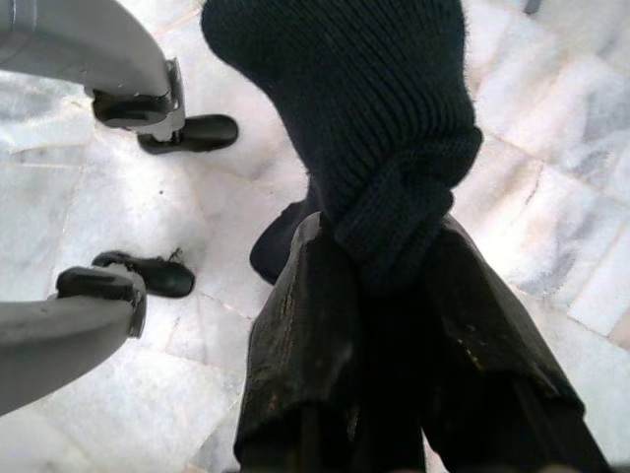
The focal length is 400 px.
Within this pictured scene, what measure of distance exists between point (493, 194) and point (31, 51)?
2.556 ft

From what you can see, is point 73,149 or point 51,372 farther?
point 73,149

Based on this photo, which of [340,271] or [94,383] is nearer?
[340,271]

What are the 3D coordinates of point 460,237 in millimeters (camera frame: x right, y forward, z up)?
(25, 68, -1)

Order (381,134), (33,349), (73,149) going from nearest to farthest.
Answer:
(381,134) < (33,349) < (73,149)

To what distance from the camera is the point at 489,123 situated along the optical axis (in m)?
0.81

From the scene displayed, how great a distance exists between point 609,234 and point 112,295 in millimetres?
925

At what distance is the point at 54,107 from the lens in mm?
720

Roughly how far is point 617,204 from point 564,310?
9.85 inches

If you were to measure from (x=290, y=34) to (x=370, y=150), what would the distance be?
0.02m

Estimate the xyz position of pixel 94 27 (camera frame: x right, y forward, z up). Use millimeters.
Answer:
(-166, 296, 153)

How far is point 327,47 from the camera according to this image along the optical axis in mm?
63

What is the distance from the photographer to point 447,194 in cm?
6.6

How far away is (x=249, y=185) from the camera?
0.75 metres

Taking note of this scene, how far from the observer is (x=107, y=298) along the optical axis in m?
0.42

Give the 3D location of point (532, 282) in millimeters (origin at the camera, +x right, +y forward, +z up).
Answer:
(447, 808, -107)

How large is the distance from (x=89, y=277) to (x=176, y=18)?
54.8 centimetres

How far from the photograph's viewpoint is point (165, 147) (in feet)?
2.33

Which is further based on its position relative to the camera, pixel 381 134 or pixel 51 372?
pixel 51 372

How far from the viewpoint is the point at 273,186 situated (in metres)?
0.76

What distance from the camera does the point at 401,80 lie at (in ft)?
0.20

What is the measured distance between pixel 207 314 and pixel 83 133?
0.40m

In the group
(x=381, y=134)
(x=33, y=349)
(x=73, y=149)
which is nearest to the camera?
(x=381, y=134)
